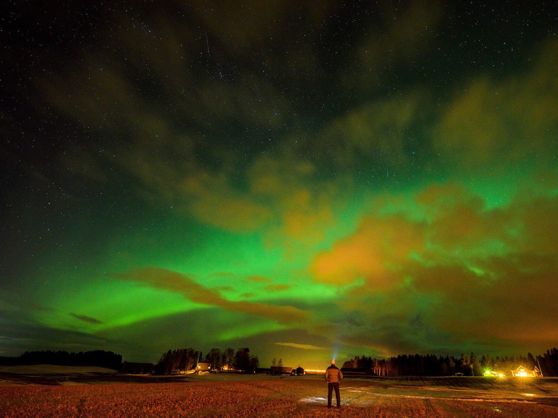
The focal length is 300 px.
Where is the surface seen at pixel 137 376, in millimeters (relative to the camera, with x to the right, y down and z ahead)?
(-33847, 40983, 72843)

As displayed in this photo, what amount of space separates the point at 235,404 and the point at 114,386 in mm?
22454

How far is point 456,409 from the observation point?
21065mm

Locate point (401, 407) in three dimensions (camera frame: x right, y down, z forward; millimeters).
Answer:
(8417, 13866, 20475)

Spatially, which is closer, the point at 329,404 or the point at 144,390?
the point at 329,404

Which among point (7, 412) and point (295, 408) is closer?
point (7, 412)

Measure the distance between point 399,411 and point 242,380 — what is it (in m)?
46.7

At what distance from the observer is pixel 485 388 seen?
5592 centimetres

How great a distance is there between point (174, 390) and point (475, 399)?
3062cm

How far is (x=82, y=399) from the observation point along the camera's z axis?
752 inches

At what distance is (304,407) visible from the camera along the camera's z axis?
18225 mm

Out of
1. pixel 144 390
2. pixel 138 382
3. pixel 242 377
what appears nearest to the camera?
pixel 144 390

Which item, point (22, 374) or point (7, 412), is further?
point (22, 374)

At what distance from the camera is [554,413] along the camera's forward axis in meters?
20.8

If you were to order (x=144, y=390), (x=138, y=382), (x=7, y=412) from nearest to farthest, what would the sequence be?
1. (x=7, y=412)
2. (x=144, y=390)
3. (x=138, y=382)

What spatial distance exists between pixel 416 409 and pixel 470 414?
3.14 metres

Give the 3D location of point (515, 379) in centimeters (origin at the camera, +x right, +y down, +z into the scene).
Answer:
(6131, 4506, 7669)

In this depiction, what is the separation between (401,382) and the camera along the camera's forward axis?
75306mm

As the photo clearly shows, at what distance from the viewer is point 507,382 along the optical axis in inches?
2738

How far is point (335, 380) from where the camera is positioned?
18.4m

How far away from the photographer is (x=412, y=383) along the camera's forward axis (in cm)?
7341

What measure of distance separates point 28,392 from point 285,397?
64.2ft

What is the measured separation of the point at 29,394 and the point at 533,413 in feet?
116
